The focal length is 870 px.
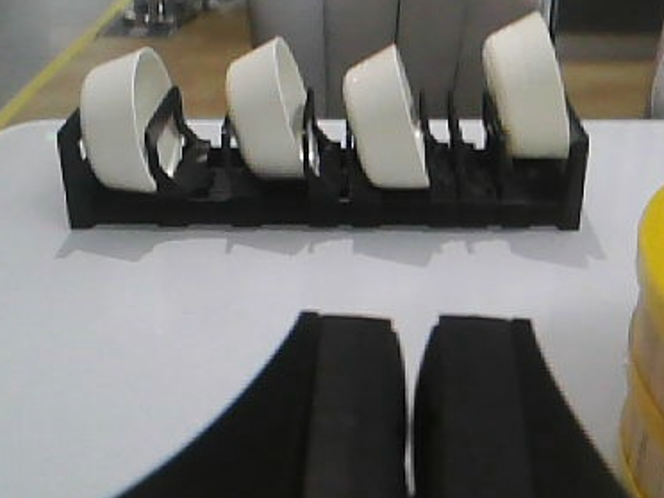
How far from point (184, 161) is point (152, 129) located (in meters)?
0.06

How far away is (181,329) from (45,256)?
14.8cm

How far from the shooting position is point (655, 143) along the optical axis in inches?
32.93

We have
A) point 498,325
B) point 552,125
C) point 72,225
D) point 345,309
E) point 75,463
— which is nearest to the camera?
point 498,325

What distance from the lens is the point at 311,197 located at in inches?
27.26

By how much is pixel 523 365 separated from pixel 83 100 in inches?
24.55

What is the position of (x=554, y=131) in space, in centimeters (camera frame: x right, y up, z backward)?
(17.2, 9.1, -66.2)

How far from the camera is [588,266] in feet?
2.12

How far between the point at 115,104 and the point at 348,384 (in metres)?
0.60

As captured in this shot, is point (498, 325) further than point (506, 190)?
No

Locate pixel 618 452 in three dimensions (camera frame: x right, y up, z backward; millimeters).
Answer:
(155, -110, -474)

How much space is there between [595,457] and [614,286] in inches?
22.19

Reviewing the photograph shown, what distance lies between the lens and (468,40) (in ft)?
4.76

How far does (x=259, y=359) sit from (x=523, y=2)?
3.185ft

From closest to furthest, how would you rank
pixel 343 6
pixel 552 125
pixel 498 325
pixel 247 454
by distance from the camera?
1. pixel 247 454
2. pixel 498 325
3. pixel 552 125
4. pixel 343 6

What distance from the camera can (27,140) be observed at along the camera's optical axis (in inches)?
33.83

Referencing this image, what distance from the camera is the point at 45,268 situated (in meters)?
0.66

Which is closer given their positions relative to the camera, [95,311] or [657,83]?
[95,311]

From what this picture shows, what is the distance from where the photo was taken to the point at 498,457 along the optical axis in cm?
8.8

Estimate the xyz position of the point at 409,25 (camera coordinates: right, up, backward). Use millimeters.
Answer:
(135, 392, -1509)

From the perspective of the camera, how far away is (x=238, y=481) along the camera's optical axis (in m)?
0.08

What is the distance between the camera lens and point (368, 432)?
9.2 centimetres

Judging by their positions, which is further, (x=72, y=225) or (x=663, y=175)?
(x=663, y=175)
